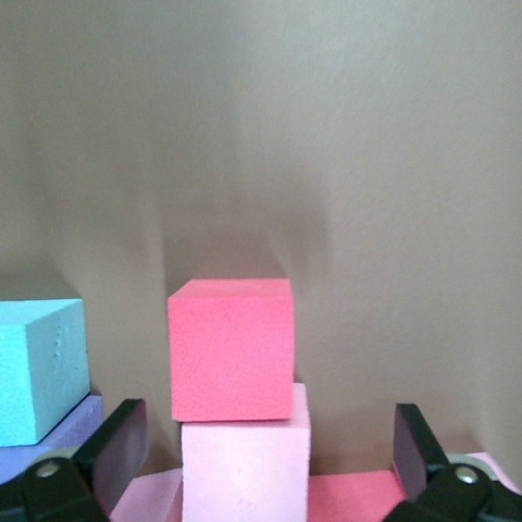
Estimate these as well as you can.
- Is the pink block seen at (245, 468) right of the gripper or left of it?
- Relative to the gripper, the pink block seen at (245, 468) is on the left.
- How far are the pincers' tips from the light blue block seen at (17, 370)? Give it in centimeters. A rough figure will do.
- From the fingertips, the distance to the light blue block seen at (17, 370) comes to 12cm.
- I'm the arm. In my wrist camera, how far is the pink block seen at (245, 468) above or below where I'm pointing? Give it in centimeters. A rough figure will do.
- Looking through the wrist camera, the vertical separation between the gripper's forward line and the pink block seen at (245, 468) is 3cm down.
